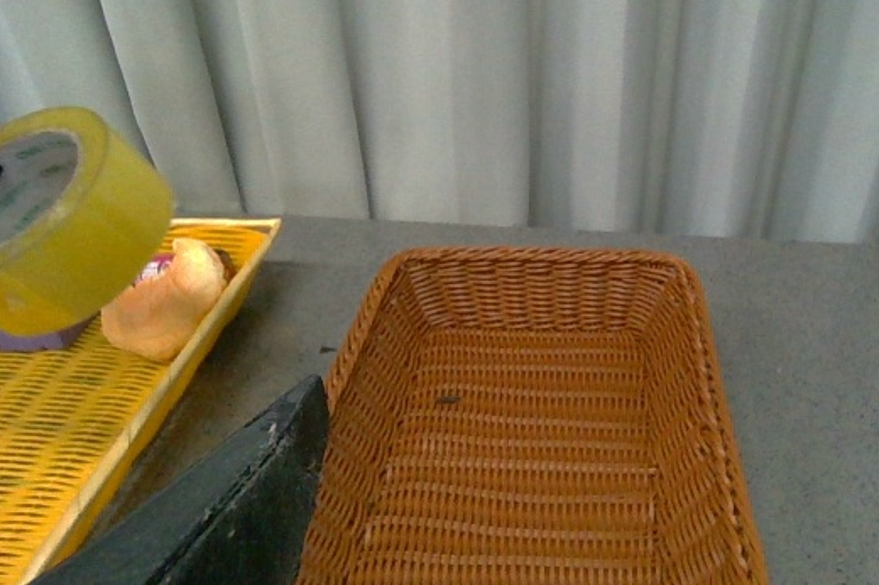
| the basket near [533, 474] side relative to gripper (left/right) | left |
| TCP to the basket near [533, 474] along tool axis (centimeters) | 21.3 |
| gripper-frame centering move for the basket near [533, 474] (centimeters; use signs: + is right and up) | (-1.1, -26.5) |
